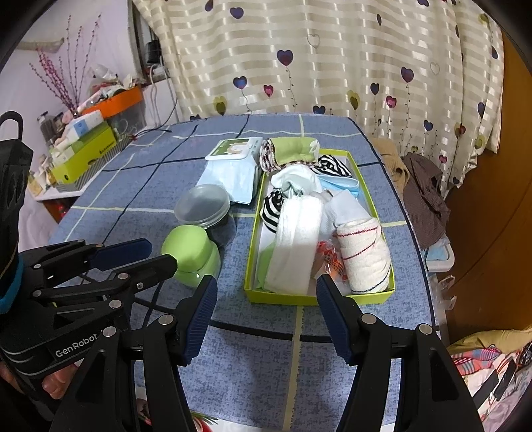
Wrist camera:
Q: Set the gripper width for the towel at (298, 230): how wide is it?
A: 44 mm.
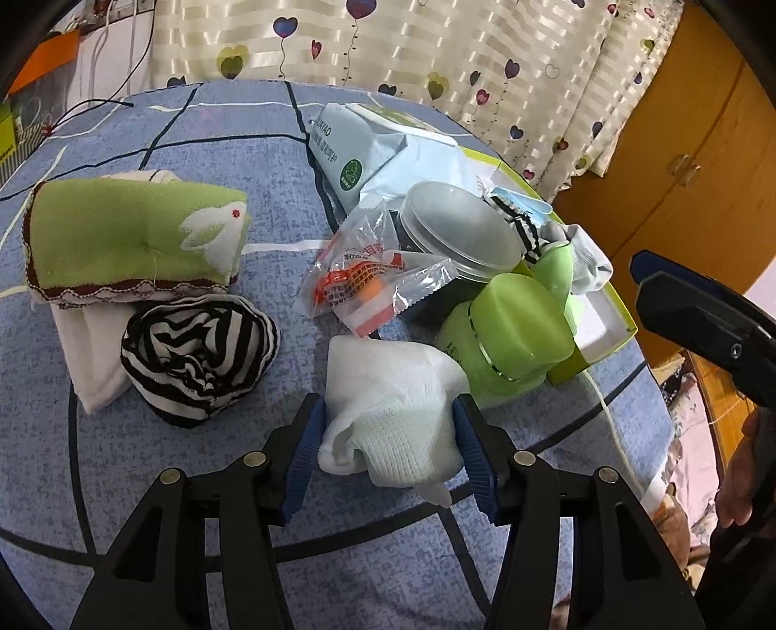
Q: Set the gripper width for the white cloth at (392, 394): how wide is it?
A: 47 mm.
